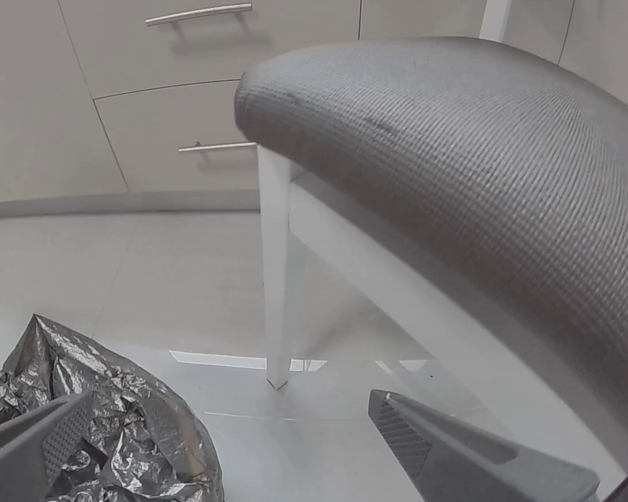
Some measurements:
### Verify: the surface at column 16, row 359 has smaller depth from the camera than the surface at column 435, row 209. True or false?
false

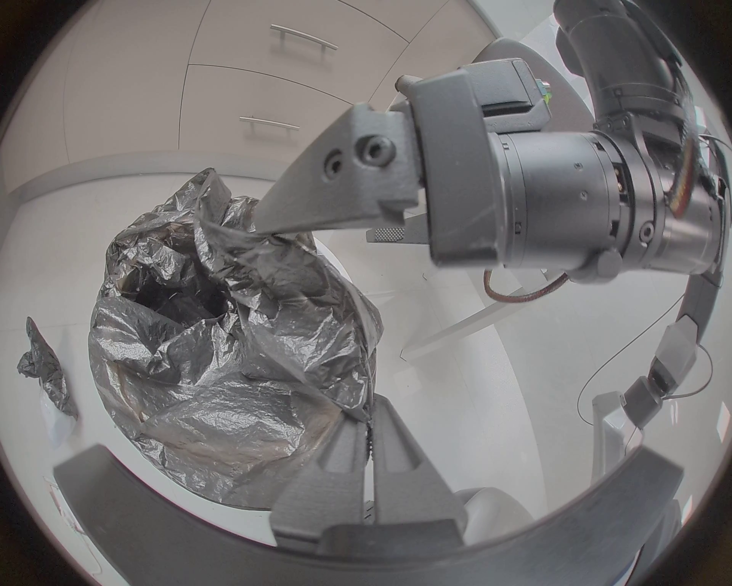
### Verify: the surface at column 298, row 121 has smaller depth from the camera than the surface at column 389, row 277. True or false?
true

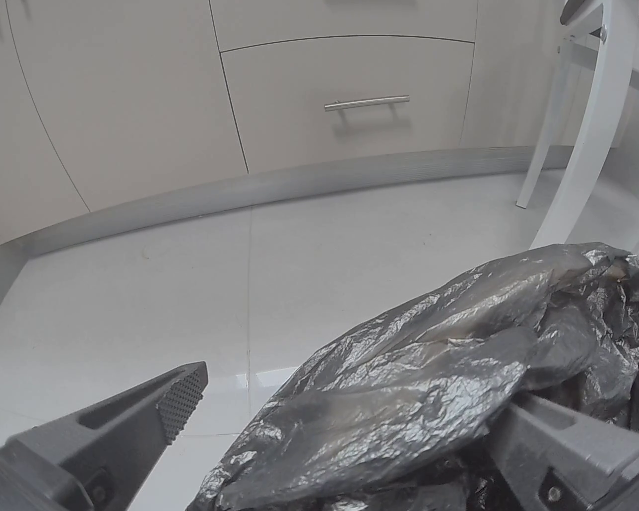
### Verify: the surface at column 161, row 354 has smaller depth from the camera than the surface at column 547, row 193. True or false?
true

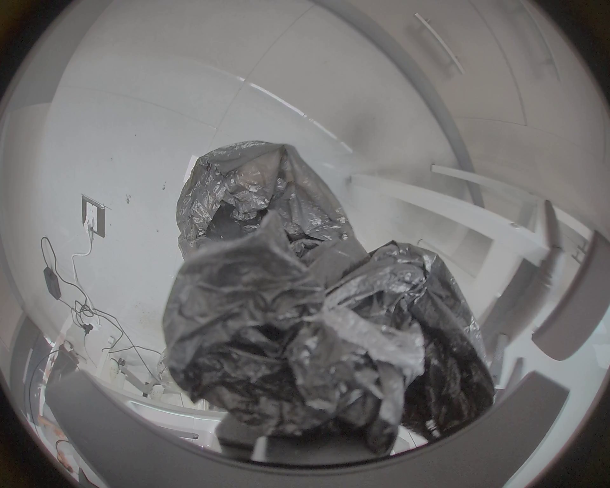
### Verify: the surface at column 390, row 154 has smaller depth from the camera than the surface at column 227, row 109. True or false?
false

